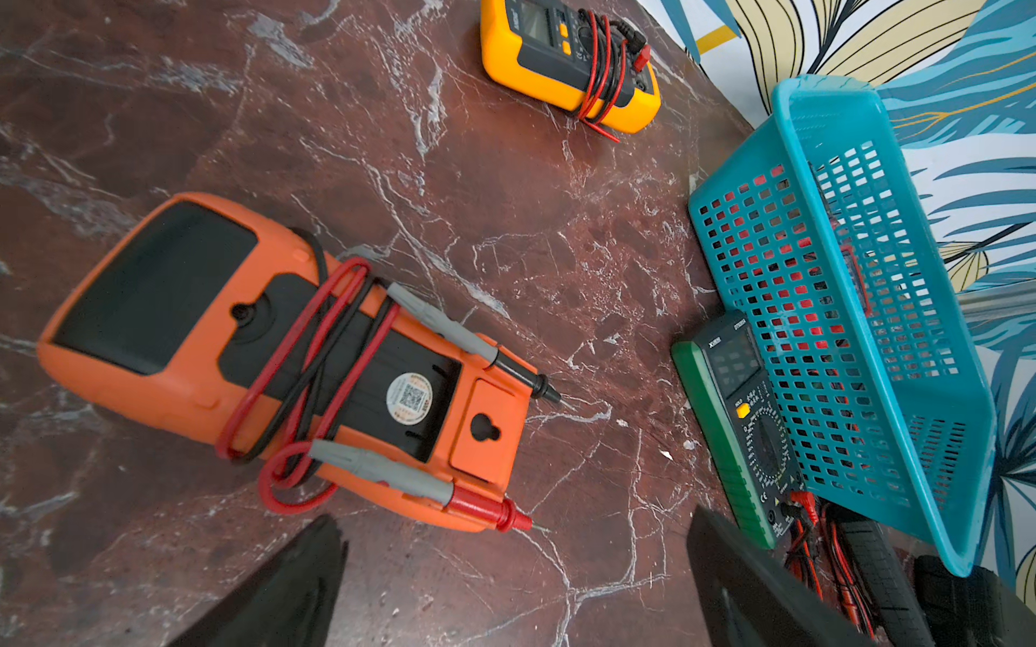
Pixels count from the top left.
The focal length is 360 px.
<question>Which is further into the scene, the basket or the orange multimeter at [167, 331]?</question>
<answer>the basket</answer>
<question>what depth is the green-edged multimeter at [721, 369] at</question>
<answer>approx. 0.289 m</answer>
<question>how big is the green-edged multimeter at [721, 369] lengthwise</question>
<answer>approx. 0.170 m</answer>
